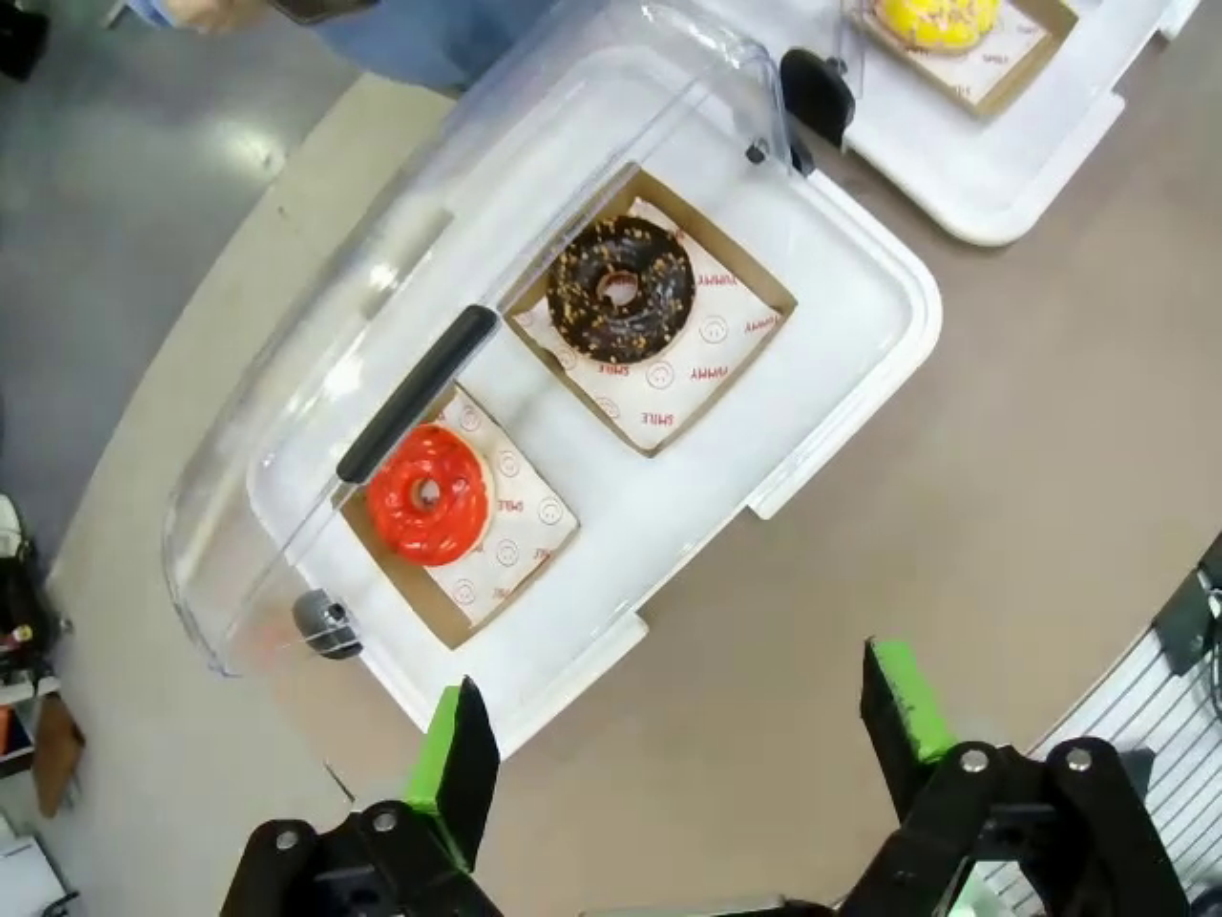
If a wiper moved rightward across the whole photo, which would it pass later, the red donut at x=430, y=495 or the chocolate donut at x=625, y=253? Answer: The chocolate donut
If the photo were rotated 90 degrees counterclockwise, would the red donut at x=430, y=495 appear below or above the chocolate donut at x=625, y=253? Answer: Below
